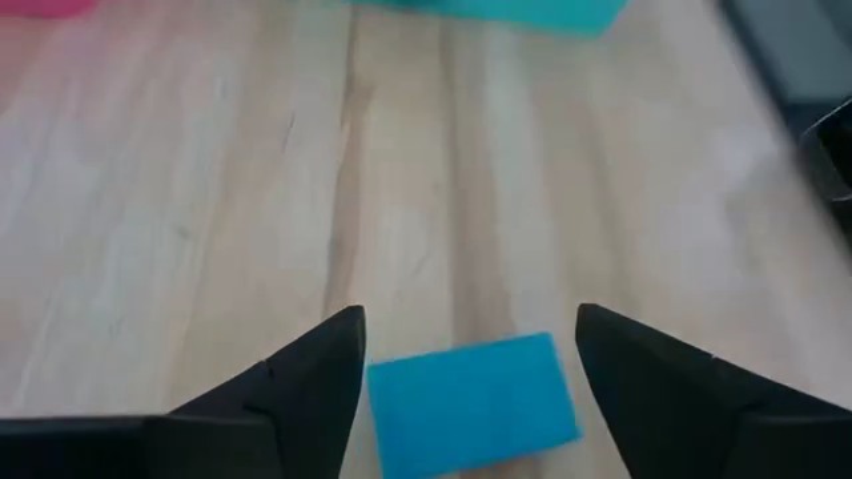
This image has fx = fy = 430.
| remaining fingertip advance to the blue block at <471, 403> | 1.3 cm |
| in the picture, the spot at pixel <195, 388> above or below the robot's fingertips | Below |
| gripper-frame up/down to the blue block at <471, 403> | Down 3.8 cm |
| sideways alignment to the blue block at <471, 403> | Right 0.3 cm |
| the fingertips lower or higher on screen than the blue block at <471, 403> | Higher |
